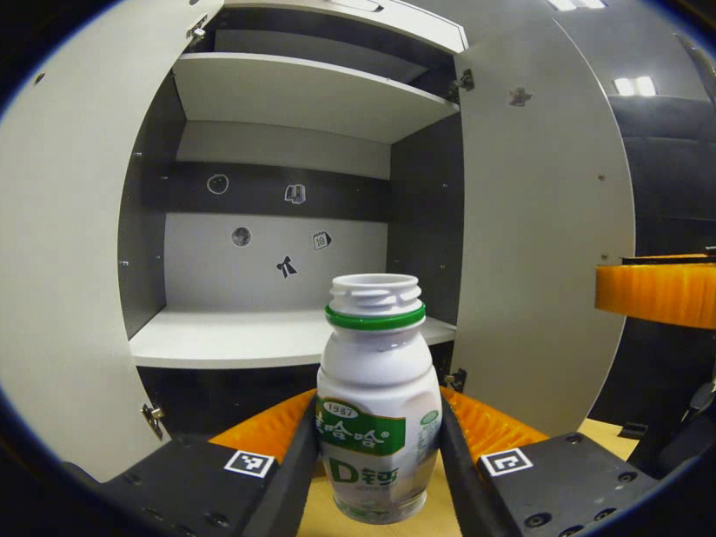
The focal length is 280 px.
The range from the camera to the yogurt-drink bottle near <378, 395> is 9.1 centimetres.
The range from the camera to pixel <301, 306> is 57.7 centimetres.
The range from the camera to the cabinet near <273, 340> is 36.5 centimetres.
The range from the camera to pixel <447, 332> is 42.4 centimetres.
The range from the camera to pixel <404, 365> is 9.6 centimetres.
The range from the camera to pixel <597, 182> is 20.4 centimetres.
